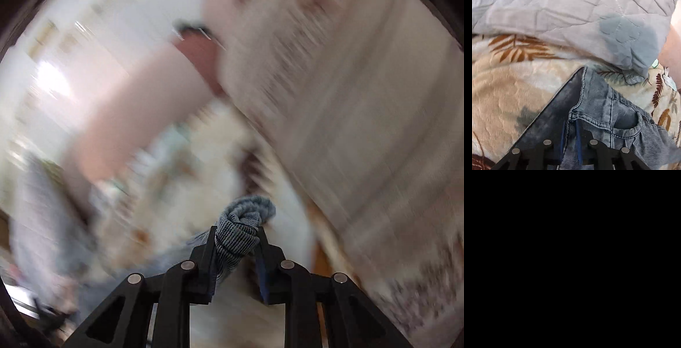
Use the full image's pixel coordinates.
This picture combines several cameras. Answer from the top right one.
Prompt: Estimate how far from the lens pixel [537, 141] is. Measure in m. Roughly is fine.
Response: 0.10 m.

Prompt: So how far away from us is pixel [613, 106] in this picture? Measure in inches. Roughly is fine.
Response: 6 in.

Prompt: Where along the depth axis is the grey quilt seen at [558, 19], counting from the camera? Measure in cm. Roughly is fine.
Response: 12 cm.

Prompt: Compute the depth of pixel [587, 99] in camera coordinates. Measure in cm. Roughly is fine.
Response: 14 cm.

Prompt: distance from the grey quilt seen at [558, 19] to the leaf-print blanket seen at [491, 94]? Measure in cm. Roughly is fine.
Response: 14 cm.

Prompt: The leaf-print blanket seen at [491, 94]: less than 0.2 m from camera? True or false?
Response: True.

